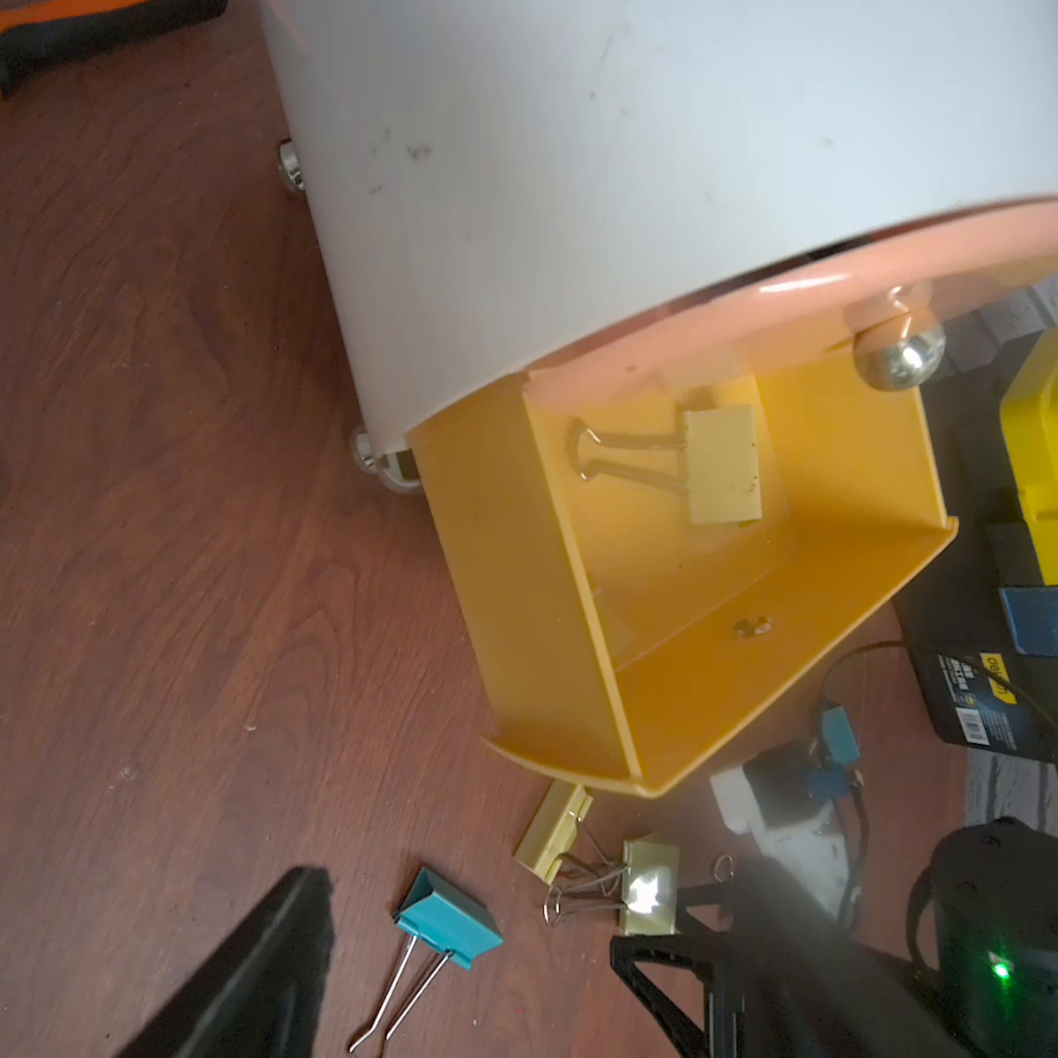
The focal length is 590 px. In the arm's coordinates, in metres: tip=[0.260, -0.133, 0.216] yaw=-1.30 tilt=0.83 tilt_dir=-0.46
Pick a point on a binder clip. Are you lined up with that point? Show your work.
Binder clip: at (441, 916)
Where the gripper would land, going straight down: (264, 709)
Error right in the image: about 0.082 m
Error up in the image: about -0.100 m
Image right, in the arm's axes = (cos(yaw), sin(yaw)) = (cos(-1.30), sin(-1.30)) = (0.267, -0.964)
Image up, in the arm's axes = (-sin(yaw), cos(yaw)) = (0.964, 0.267)
Move = error right * image right + error up * image up = 0.082 * (0.267, -0.964) + (-0.100) * (0.964, 0.267) = (-0.075, -0.106) m
Target = tip + move = (0.260, -0.133) + (-0.075, -0.106) = (0.185, -0.239) m
Length of the move = sqrt((-0.075)^2 + (-0.106)^2) = 0.130 m
Lined up (within 0.02 m)? 0.130 >= 0.02, so no
